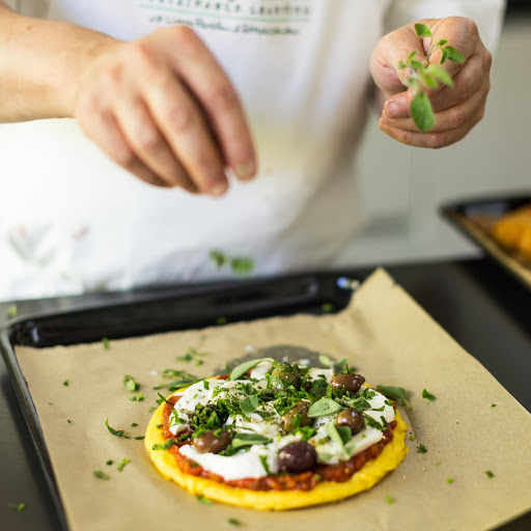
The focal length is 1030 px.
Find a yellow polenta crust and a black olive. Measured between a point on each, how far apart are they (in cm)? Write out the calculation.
Yellow polenta crust: pixel (277, 496), depth: about 64.9 cm
Black olive: pixel (297, 457), depth: about 65.7 cm
Difference in the image plane: about 2.6 cm
Depth difference = 65.7 - 64.9 = 0.8 cm
Straight-line distance = sqrt(difference in the image plane^2 + depth difference^2) = sqrt(2.6^2 + 0.8^2) = 2.7 cm
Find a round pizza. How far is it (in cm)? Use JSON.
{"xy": [276, 436], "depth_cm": 68.6}
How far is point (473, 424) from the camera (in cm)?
71.7
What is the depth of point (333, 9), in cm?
92.0
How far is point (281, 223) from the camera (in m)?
0.966
